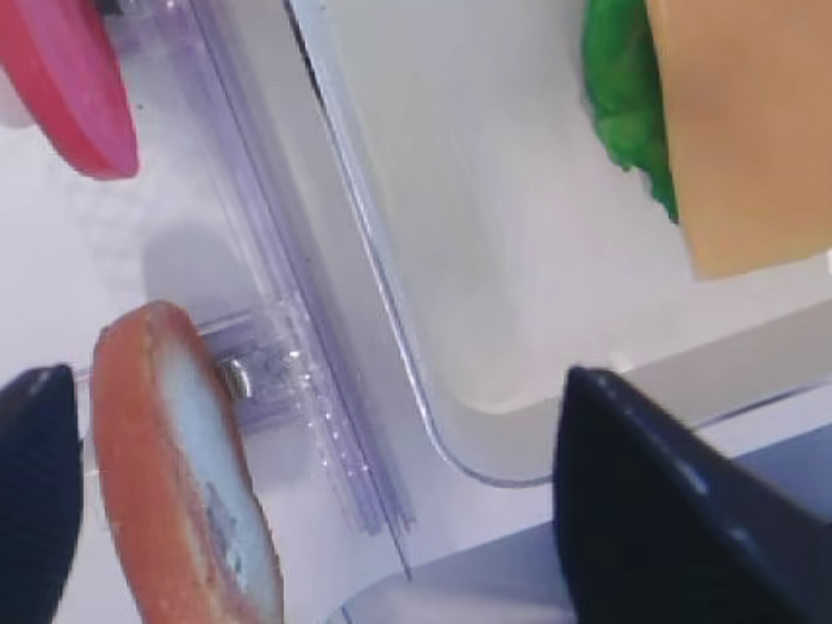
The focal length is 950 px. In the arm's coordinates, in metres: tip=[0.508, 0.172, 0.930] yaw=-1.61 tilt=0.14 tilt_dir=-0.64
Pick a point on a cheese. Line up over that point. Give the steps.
Cheese: at (792, 4)
Going straight down, the gripper lands at: (270, 149)
Error right in the image: about 0.114 m
Error up in the image: about 0.042 m
Image right, in the arm's axes = (cos(yaw), sin(yaw)) = (cos(-1.61), sin(-1.61)) = (-0.039, -0.999)
Image up, in the arm's axes = (-sin(yaw), cos(yaw)) = (0.999, -0.039)
Move = error right * image right + error up * image up = 0.114 * (-0.039, -0.999) + 0.042 * (0.999, -0.039) = (0.038, -0.116) m
Target = tip + move = (0.508, 0.172) + (0.038, -0.116) = (0.546, 0.056) m
Length of the move = sqrt(0.038^2 + (-0.116)^2) = 0.122 m
Lined up before moving (within 0.02 m)? 0.122 >= 0.02, so no
